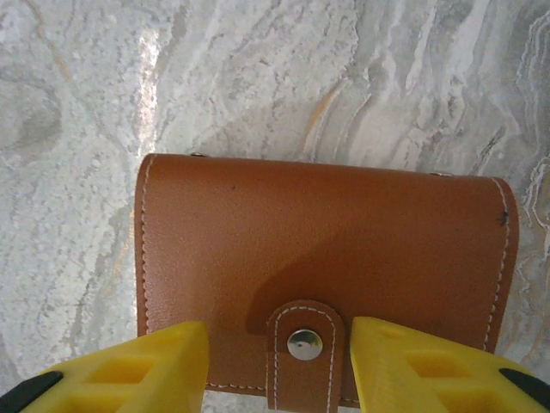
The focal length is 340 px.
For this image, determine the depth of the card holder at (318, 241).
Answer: It's about 3.4 in away.
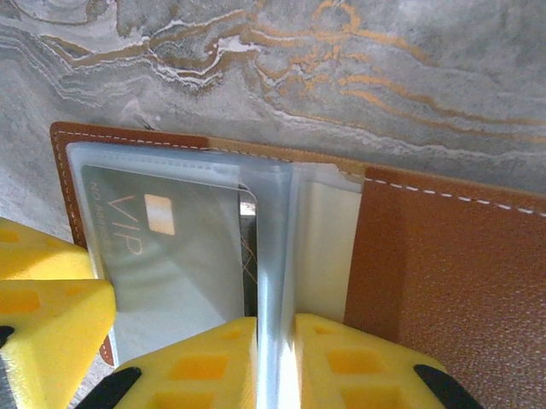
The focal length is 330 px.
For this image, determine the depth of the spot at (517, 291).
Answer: It's about 2.6 in away.
